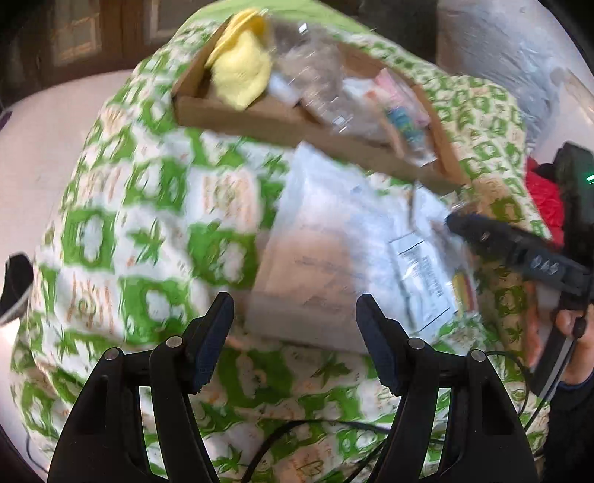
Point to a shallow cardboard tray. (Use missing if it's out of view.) (260,120)
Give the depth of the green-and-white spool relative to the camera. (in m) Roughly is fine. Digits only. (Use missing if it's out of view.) missing
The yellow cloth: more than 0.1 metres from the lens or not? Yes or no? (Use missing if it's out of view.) Yes
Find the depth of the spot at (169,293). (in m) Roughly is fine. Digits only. 0.10
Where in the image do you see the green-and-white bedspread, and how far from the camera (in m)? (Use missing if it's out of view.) (148,230), 0.11 metres
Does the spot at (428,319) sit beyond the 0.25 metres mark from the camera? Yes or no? No
